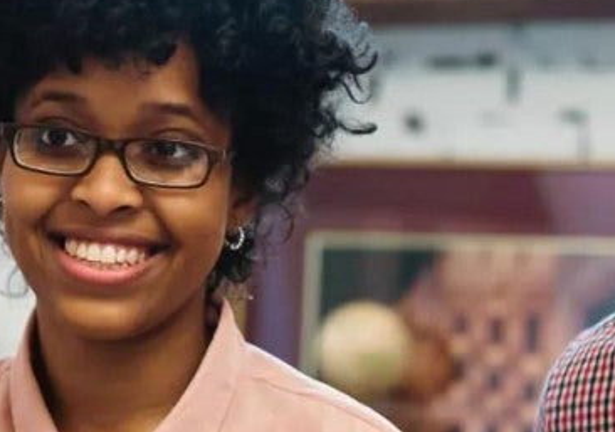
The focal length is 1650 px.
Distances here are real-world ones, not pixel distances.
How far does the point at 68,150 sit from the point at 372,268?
1.07m

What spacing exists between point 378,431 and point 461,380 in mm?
904

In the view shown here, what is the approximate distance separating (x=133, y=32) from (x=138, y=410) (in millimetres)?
351

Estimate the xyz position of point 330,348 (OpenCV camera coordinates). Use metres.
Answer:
(0.03, 0.20, 2.46)

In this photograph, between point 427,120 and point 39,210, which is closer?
point 39,210

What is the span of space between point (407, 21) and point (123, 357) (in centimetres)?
112

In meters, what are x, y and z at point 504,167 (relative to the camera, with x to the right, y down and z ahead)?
(0.29, -0.07, 2.44)

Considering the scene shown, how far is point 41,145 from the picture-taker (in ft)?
4.77

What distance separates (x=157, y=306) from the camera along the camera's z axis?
1.45 meters

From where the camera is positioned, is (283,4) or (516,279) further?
(516,279)

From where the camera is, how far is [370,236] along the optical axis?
2468 millimetres

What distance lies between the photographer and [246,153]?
1.55 metres

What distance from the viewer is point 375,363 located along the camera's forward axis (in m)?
2.44

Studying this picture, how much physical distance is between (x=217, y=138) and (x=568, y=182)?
103cm

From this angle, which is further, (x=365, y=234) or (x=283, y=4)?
(x=365, y=234)

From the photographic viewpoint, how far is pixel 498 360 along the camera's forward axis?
238cm

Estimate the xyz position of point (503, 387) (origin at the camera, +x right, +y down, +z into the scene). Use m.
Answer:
(0.28, 0.25, 2.37)

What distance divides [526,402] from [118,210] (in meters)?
1.09

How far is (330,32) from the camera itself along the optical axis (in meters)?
1.59

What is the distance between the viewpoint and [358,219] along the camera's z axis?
2.48 metres

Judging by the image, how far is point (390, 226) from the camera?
247 centimetres
